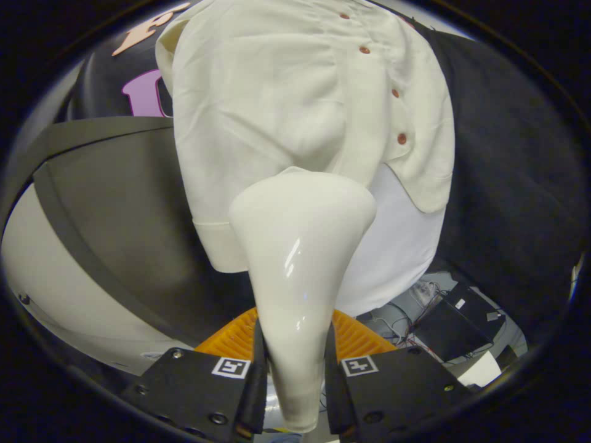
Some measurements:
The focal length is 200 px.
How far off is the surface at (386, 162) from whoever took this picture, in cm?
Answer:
Maybe 21.9 centimeters.
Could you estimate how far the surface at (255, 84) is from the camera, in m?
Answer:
Estimated at 0.141 meters.
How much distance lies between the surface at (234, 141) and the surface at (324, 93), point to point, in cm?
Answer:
Roughly 10.4 centimeters.
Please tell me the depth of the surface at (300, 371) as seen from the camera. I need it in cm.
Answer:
8.4 centimeters from the camera.
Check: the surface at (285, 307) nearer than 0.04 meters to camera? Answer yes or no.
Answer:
no
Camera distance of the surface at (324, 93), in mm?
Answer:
It's 160 millimeters away.
